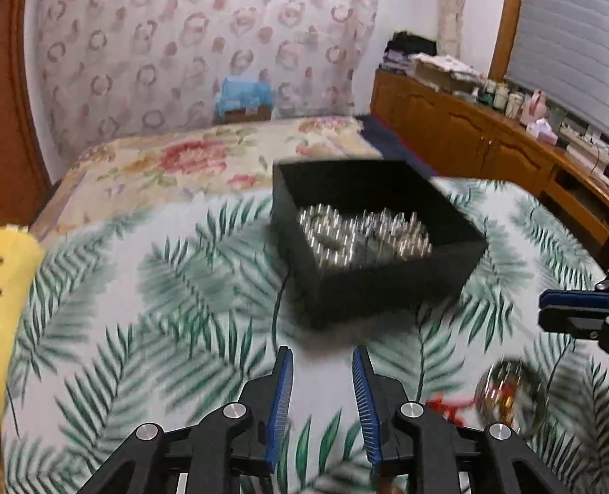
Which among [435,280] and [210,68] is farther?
[210,68]

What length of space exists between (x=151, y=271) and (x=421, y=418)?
0.716ft

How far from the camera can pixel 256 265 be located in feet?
0.738

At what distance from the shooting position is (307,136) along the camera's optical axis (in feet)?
3.909

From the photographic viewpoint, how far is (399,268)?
6.36 inches

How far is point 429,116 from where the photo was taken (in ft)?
5.197

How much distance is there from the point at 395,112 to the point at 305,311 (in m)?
2.077

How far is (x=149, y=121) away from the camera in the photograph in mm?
1660

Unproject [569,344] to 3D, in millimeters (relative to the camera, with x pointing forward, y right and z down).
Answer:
(175, 243, 81)

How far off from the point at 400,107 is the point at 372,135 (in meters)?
0.819

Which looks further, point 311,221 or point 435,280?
point 311,221

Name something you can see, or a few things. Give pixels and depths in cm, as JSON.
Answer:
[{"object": "black open box", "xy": [379, 244], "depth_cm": 23.2}, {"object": "floral bedspread", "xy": [210, 158], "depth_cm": 100.3}]

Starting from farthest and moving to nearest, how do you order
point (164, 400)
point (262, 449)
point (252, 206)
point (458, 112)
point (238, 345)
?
point (458, 112), point (252, 206), point (238, 345), point (164, 400), point (262, 449)

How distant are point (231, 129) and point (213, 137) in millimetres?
104

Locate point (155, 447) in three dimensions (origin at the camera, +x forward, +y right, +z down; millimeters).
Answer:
(56, -40, 50)

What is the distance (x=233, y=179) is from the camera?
0.882 metres

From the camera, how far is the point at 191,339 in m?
0.174

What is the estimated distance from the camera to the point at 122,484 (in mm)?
43
